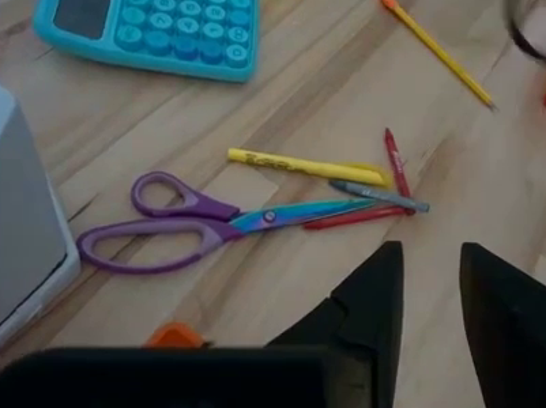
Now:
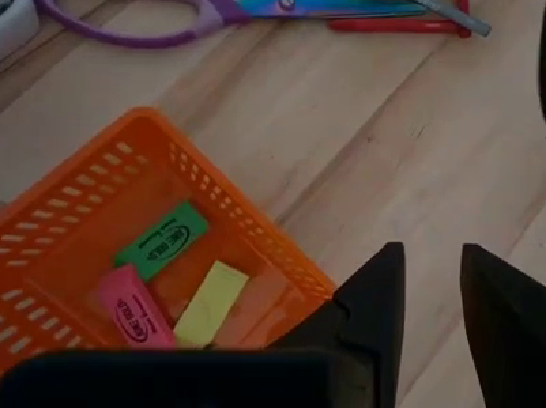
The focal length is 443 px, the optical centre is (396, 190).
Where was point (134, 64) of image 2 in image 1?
[152, 287]
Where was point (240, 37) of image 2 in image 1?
[234, 250]
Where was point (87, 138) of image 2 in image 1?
hidden
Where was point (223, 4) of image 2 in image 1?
[221, 228]
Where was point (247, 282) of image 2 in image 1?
out of view
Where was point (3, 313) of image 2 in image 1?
out of view
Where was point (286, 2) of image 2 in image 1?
[269, 216]
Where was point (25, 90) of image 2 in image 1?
[64, 325]
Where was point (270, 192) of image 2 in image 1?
hidden
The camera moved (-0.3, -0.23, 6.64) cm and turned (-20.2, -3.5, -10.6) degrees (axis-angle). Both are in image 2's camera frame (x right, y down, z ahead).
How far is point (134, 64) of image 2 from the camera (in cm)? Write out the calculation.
Same point in image 1: (152, 287)
Lens distortion: small
Corrected for the turn = (152, 287) rotated by (20.2, 3.5, 10.6) degrees = (187, 86)
Shift in x = 187 - 134 = 53 px
Pixels from centre = 187 - 396 = -209 px
Depth = (focal length · move right - pixels from centre · move ahead) / shift = (443 · (-0.3) - (-209) · 6.64) / 53 = (-132.9 - (-1387.76)) / 53 = 1254.86 / 53 = 23.7 cm
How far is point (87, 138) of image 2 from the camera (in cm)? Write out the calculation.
Same point in image 1: hidden, so can't triangulate
Depth ≈ 22.7 cm
